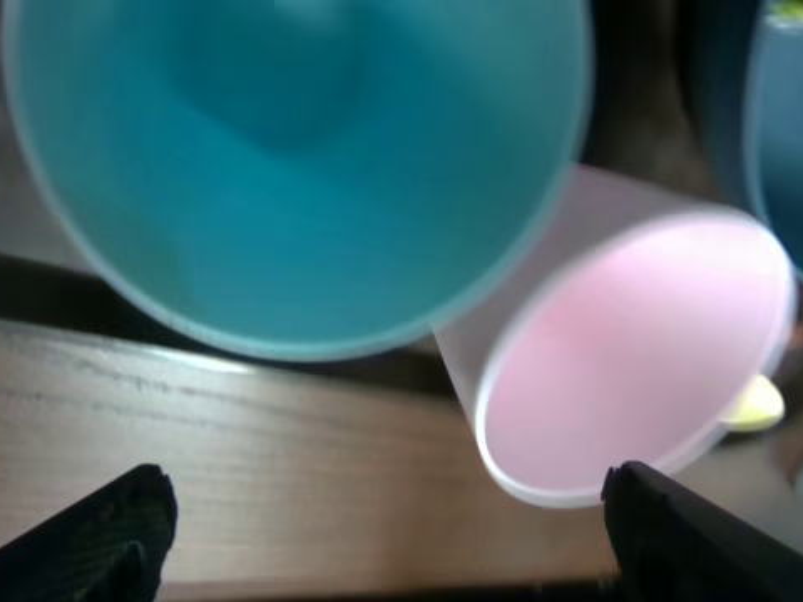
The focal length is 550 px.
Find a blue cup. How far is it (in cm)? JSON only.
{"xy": [301, 153], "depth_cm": 14.7}
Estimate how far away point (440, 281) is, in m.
0.10
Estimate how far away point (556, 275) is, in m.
0.10
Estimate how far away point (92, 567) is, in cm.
7.1
